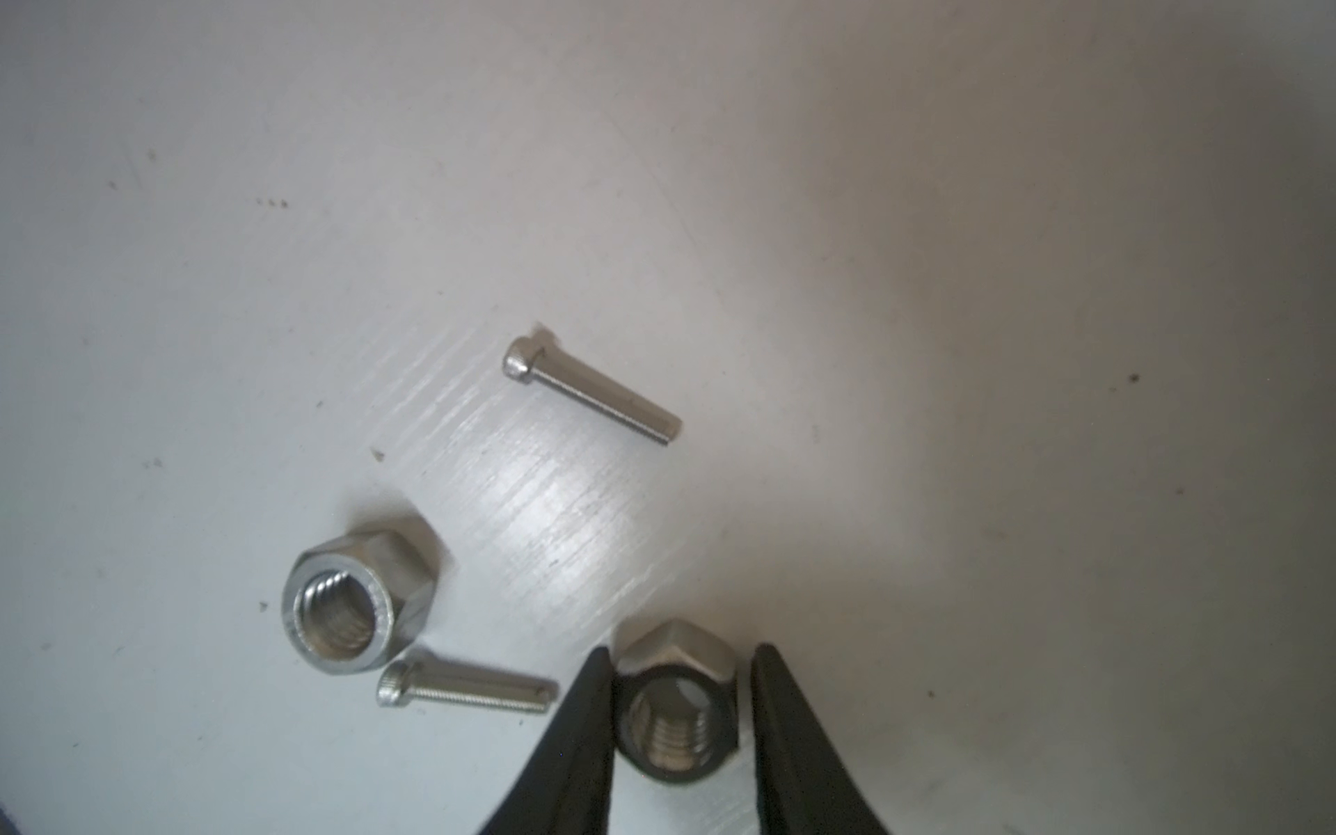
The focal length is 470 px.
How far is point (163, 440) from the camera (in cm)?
10.3
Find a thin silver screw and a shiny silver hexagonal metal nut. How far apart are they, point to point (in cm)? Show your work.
Thin silver screw: at (467, 694), depth ≈ 9.9 cm
Shiny silver hexagonal metal nut: at (677, 712), depth ≈ 9.5 cm
Difference across the image ≈ 4.4 cm
Depth difference = 9.9 - 9.5 = 0.4 cm
Total distance = √(difference across the image² + depth difference²) = √(4.4² + 0.4²) = 4.4 cm
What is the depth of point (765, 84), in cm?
9.0
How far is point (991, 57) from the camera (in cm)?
8.7
